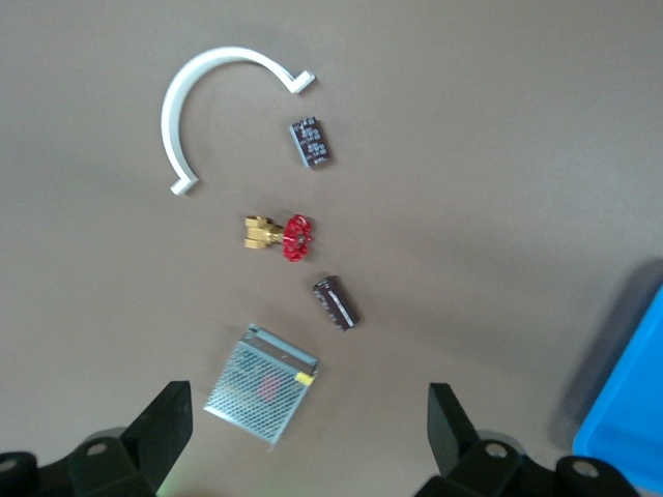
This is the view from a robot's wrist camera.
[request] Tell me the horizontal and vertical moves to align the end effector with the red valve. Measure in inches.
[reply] You'd go 1.2 inches to the left and 2.6 inches up.
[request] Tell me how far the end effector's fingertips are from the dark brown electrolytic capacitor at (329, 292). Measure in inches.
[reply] 11.8 inches, roughly.
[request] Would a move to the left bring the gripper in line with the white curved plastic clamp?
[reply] Yes.
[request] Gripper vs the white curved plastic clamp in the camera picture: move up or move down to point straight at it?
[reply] Up, toward the white curved plastic clamp.
